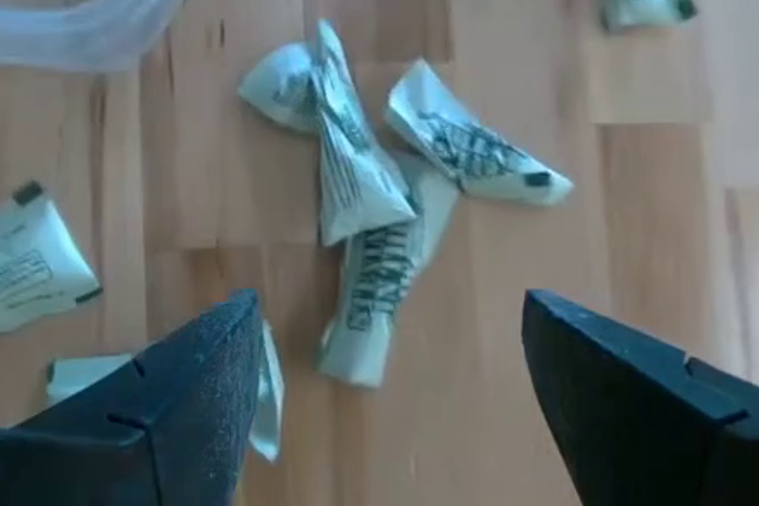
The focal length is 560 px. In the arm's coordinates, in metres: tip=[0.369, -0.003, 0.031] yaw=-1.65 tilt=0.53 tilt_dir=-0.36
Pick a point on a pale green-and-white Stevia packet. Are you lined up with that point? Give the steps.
Pale green-and-white Stevia packet: pixel (390, 253)
Where the gripper would land: (365, 307)
Gap right in the image ≈ 0.006 m
Gap up in the image ≈ 0.014 m
Image right, in the arm's axes = (cos(yaw), sin(yaw)) = (cos(-1.65), sin(-1.65)) = (-0.079, -0.997)
Image up, in the arm's axes = (-sin(yaw), cos(yaw)) = (0.997, -0.079)
Move = gap right × image right + gap up × image up = 0.006 × (-0.079, -0.997) + 0.014 × (0.997, -0.079) = (0.013, -0.007) m
Target = tip + move = (0.369, -0.003) + (0.013, -0.007) = (0.382, -0.010) m
Distance to move = √(0.013² + (-0.007)²) = 0.015 m
Lined up (within 0.02 m)? 0.015 < 0.02, so yes
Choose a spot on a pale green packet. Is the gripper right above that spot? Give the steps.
Pale green packet: pixel (646, 2)
Where the gripper would land: (365, 307)
Gap right in the image ≈ 0.089 m
Gap up in the image ≈ 0.092 m
Image right, in the arm's axes = (cos(yaw), sin(yaw)) = (cos(-1.65), sin(-1.65)) = (-0.079, -0.997)
Image up, in the arm's axes = (-sin(yaw), cos(yaw)) = (0.997, -0.079)
Move = gap right × image right + gap up × image up = 0.089 × (-0.079, -0.997) + 0.092 × (0.997, -0.079) = (0.085, -0.096) m
Target = tip + move = (0.369, -0.003) + (0.085, -0.096) = (0.454, -0.099) m
Distance to move = √(0.085² + (-0.096)²) = 0.128 m
Lined up (within 0.02 m)? 0.128 ≥ 0.02, so no
